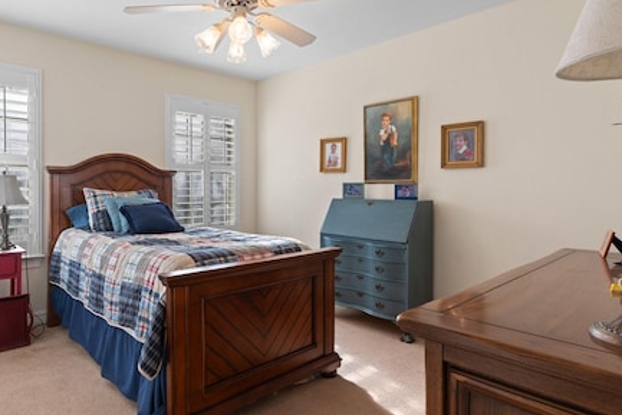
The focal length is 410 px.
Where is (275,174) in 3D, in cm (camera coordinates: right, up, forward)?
(-47, 42, 519)

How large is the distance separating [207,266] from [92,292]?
107 cm

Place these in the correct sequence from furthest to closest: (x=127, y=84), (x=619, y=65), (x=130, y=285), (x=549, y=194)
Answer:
(x=127, y=84), (x=549, y=194), (x=130, y=285), (x=619, y=65)

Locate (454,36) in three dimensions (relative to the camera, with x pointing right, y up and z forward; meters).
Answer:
(1.18, 1.44, 3.61)

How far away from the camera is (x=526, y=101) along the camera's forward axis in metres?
3.32

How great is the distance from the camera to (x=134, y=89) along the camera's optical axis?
13.3ft

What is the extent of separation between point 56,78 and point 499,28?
12.4ft

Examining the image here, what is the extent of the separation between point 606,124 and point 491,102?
0.75 meters

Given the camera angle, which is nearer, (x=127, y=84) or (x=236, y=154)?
(x=127, y=84)

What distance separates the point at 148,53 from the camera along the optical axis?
405 cm

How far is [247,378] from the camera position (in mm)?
2234

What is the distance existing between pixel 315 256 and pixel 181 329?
101 cm

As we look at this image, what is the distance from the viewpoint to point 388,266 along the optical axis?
3.57 meters

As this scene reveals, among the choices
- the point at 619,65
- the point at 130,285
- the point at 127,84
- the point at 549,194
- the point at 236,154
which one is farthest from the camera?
the point at 236,154

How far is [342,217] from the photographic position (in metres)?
3.99

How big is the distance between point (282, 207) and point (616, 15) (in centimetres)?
445

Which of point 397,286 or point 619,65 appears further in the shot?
point 397,286

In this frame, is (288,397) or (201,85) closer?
(288,397)

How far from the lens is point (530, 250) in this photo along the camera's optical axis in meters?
3.36

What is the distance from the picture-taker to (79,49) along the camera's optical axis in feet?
11.9

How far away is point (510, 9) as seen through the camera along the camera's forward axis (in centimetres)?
331

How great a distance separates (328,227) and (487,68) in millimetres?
1882

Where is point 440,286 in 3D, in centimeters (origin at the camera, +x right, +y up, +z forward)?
(110, -68, 383)
